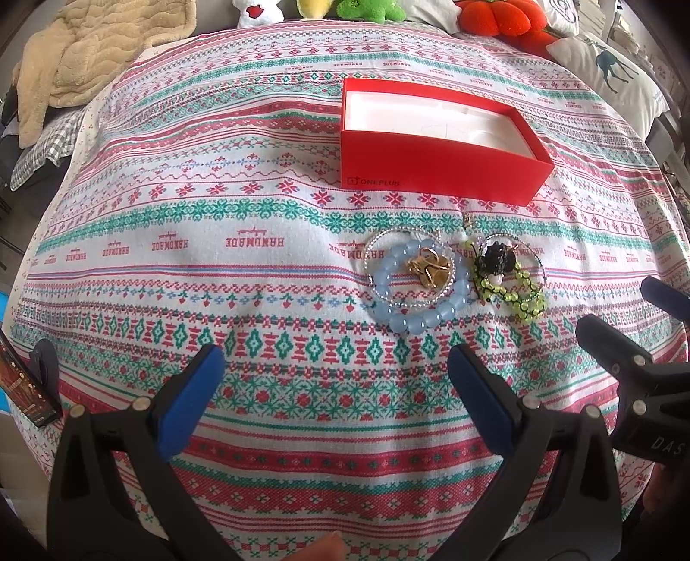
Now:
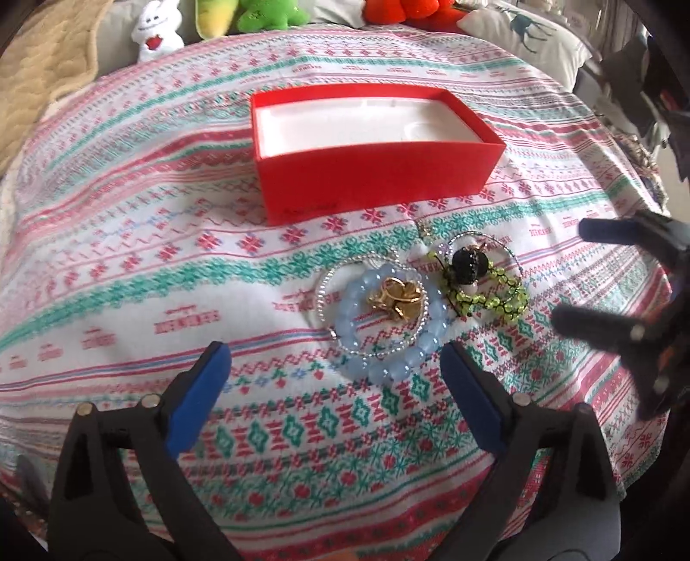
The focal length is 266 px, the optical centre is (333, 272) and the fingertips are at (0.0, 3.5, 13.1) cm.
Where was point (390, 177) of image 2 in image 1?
[449, 170]
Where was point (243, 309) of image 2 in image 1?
[304, 242]
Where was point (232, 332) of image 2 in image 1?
[290, 258]
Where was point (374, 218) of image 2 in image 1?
[429, 202]
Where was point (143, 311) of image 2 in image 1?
[220, 227]
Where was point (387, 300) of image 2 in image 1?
[421, 263]
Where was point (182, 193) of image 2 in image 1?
[271, 145]
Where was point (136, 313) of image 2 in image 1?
[212, 227]
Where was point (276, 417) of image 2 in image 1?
[304, 332]
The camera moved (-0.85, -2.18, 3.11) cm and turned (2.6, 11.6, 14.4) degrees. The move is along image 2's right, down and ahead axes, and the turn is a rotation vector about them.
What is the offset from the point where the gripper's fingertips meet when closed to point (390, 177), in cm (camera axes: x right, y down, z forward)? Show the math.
Same point in image 1: (449, 170)
Lens distortion: too large to triangulate
Depth ≈ 16.2 cm
Right of the camera ≈ 3.7 cm
Down from the camera ≈ -6.2 cm
Offset = (right, down, depth) − fingertips = (3.7, -6.2, 16.2) − (0.0, 3.5, 13.1) = (3.7, -9.7, 3.1) cm
Would the fingertips close on that exact spot? no
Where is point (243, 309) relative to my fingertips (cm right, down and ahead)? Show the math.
Same point in image 1: (304, 242)
Lens distortion: small
Corrected for the turn = (304, 242) rotated by (-2.6, -11.6, -14.4) degrees = (243, 268)
Shift in y = 268 − 309 = -41 px
Pixels from centre = 268 − 272 = -4 px
Depth = (focal length × move down − pixels from centre × move ahead) ÷ shift = (266 × (-2.18) − (-4) × 3.11) ÷ (-41) = (-579.88 − (-12.44)) ÷ (-41) = -567.44 ÷ (-41) = 13.8 cm
Right of the camera ≈ -5.0 cm
Down from the camera ≈ 2.0 cm
Offset = (right, down, depth) − fingertips = (-5.0, 2.0, 13.8) − (0.0, 3.5, 13.1) = (-5.0, -1.5, 0.7) cm
Would the fingertips close on that exact spot? maybe
